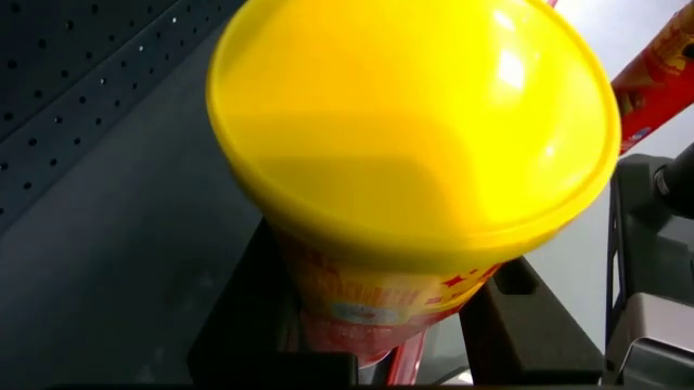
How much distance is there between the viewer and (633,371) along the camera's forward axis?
14.13 inches

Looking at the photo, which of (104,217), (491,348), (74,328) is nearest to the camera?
(491,348)

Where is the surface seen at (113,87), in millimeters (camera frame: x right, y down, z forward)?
(-204, -100, 310)

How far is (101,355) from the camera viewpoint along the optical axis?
0.22 metres

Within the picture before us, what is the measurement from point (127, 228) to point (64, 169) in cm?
8.3

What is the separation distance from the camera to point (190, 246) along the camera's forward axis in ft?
0.87

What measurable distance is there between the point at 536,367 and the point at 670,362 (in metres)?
0.42

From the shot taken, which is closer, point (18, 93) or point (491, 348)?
point (491, 348)

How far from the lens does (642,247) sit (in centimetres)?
39.8

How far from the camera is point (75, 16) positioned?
0.25 m

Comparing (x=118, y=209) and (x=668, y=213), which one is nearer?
(x=118, y=209)

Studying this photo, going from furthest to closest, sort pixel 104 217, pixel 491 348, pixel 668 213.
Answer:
pixel 668 213
pixel 104 217
pixel 491 348

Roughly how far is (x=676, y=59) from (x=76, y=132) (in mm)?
501

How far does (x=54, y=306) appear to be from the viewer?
239mm

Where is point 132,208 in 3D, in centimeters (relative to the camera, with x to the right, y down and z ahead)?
(-16.9, 0.5, 28.1)

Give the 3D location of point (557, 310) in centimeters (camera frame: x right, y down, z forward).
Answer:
(4.5, 2.3, 7.6)

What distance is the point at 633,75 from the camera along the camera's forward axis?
31.2cm

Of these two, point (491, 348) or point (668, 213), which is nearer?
point (491, 348)

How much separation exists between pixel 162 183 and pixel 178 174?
1.4cm

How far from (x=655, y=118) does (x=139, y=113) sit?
1.562 feet

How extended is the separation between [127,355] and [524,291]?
0.24 meters

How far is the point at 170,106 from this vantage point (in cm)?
34.4

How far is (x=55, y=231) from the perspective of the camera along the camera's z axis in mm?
268
